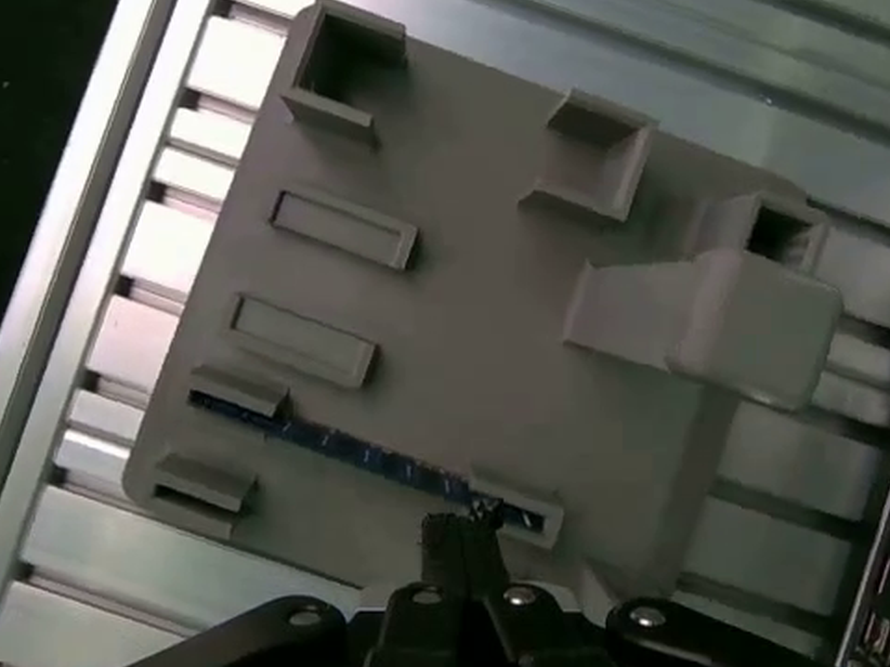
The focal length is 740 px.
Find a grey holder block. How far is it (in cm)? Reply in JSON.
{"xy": [589, 179], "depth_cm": 28.9}
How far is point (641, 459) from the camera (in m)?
0.29
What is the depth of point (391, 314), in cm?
28.5
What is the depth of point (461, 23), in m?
0.29
